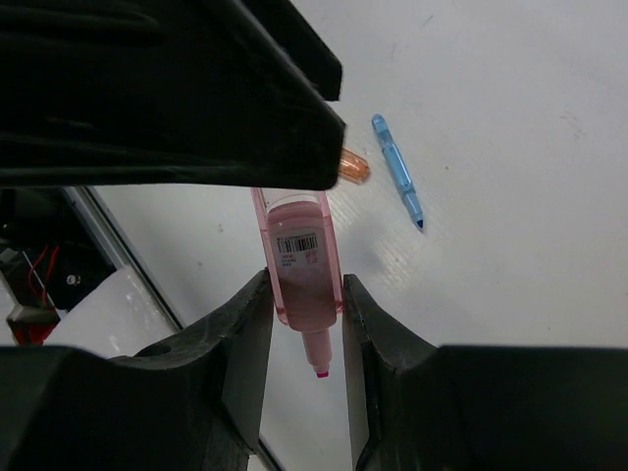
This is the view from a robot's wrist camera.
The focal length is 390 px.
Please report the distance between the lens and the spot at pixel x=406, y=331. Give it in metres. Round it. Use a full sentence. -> The spot at pixel x=406, y=331 sits 0.09 m from the camera.
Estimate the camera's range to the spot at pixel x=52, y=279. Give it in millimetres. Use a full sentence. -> The spot at pixel x=52, y=279 lies at roughly 398 mm from the camera.
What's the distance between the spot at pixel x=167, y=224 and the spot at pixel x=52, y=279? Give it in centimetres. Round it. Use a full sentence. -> The vector from the spot at pixel x=167, y=224 to the spot at pixel x=52, y=279 has a length of 14 cm.
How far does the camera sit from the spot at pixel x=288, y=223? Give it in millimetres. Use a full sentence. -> From the viewpoint of this photo, the spot at pixel x=288, y=223 is 130 mm away.
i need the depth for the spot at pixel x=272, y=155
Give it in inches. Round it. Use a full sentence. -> Relative to the camera, the spot at pixel x=272, y=155 sits at a depth of 3 in.
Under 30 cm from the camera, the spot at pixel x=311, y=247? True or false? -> true
